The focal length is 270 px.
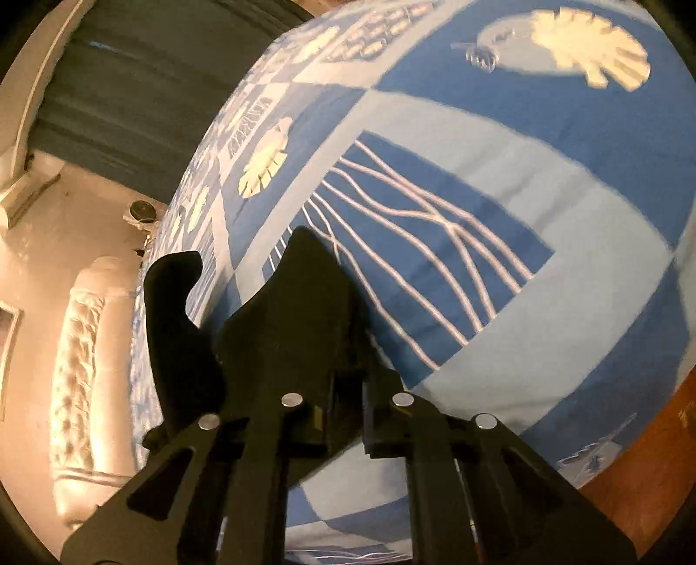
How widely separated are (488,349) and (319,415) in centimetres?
7.2

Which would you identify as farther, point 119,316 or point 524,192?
point 119,316

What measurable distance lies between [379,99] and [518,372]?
21.2 centimetres

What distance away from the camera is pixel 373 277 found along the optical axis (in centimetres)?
14.6

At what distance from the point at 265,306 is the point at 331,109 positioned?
0.646ft

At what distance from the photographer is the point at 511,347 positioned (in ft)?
0.301

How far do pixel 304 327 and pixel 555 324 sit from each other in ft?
0.426

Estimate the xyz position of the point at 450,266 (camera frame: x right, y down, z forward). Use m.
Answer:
(0.048, -0.007, 0.120)

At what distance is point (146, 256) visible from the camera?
162.1cm

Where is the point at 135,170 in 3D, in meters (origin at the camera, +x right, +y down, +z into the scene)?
(-2.345, -1.233, 2.069)

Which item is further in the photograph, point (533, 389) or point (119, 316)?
point (119, 316)

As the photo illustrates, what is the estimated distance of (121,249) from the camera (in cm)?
178.1

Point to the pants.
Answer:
(296, 313)

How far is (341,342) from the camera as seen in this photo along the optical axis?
0.135 metres

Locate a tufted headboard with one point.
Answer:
(83, 370)

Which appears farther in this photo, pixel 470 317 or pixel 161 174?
pixel 161 174

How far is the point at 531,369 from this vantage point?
8.4 cm

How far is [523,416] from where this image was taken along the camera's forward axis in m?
0.082

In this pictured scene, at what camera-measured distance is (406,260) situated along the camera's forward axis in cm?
13.6
